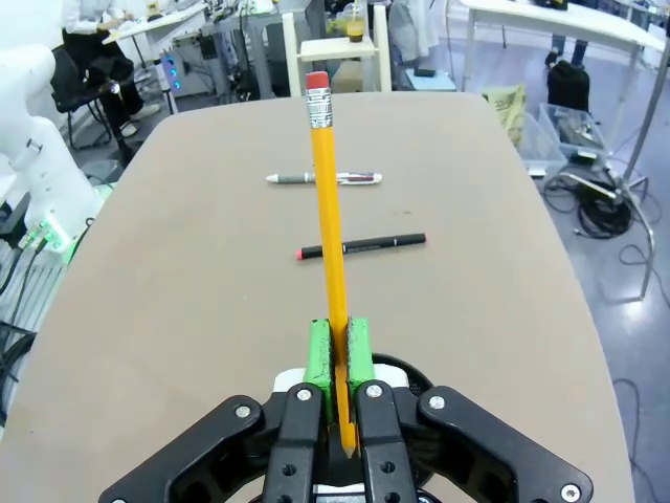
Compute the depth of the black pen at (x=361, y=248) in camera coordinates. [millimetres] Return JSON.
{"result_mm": 375}
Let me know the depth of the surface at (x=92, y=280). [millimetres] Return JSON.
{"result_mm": 388}
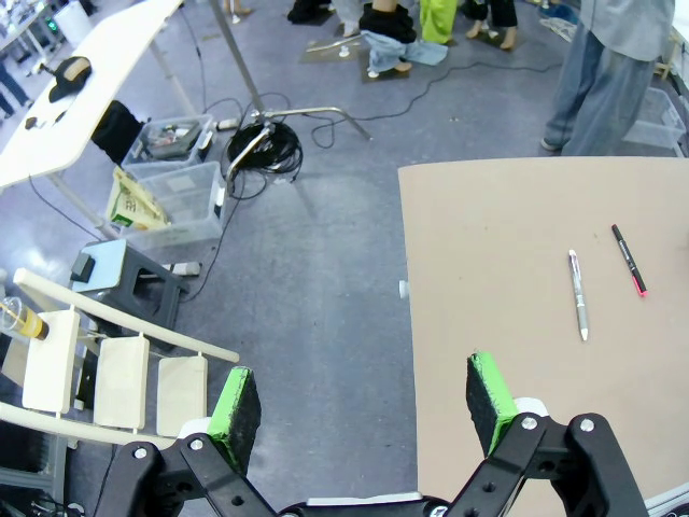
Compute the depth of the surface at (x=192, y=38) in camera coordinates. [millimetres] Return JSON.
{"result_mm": 3008}
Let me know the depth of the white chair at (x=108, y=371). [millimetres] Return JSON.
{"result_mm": 1126}
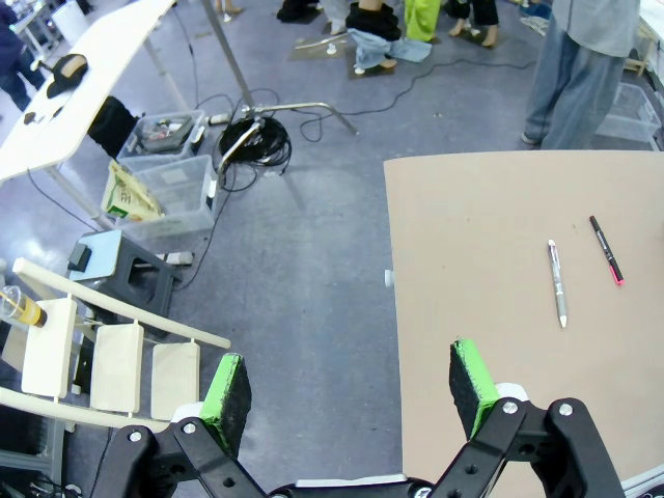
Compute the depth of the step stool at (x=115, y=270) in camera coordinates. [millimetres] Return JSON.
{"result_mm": 1284}
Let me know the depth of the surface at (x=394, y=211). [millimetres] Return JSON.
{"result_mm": 613}
